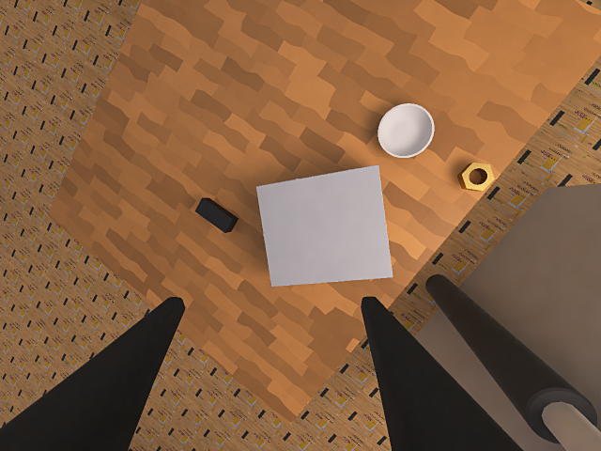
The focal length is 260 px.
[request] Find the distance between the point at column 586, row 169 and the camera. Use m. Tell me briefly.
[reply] The distance between the lens and the point at column 586, row 169 is 0.863 meters.
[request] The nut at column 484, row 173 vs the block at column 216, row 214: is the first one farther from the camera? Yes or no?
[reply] no
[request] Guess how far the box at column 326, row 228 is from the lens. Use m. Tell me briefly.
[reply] The box at column 326, row 228 is at a depth of 0.394 meters.
